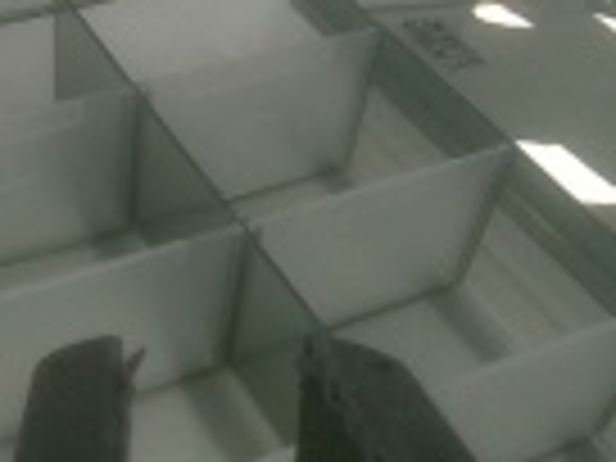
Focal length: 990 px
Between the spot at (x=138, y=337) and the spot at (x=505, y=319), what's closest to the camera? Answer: spot at (x=138, y=337)
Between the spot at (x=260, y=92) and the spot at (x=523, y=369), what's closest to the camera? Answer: spot at (x=523, y=369)
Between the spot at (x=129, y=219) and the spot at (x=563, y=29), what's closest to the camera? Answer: spot at (x=129, y=219)
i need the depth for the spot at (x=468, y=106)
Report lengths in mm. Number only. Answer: 231
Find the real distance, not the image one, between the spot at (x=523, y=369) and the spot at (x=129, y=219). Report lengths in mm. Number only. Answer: 105
